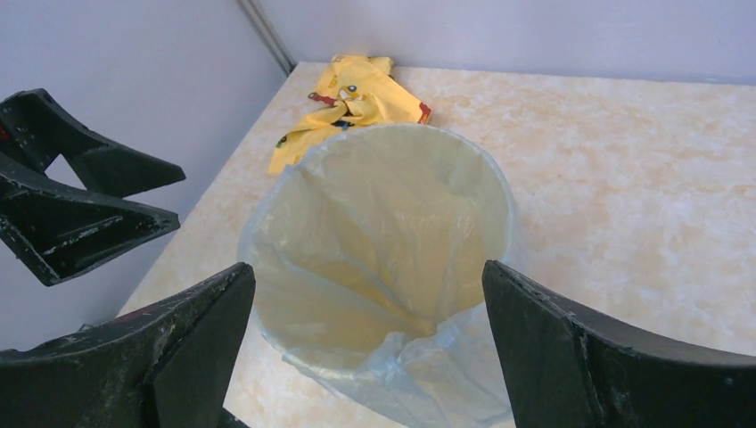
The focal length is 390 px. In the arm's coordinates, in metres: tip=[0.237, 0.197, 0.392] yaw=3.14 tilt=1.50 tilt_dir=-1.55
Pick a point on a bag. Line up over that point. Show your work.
Bag: pixel (379, 226)
Going straight down, the gripper lands at: (440, 363)
Offset right in the picture: about -0.071 m
Offset up in the picture: about 0.181 m
Picture right, in the arm's axes = (cos(yaw), sin(yaw)) = (cos(3.14), sin(3.14)) = (-1.000, 0.002)
Picture up, in the arm's axes = (-sin(yaw), cos(yaw)) = (-0.002, -1.000)
Move = offset right * picture right + offset up * picture up = -0.071 * (-1.000, 0.002) + 0.181 * (-0.002, -1.000) = (0.071, -0.181) m
Target = tip + move = (0.237, 0.197) + (0.071, -0.181) = (0.308, 0.016) m
Length of the move = sqrt(0.071^2 + (-0.181)^2) = 0.194 m
Lined up before moving (within 0.02 m)? 0.194 >= 0.02, so no
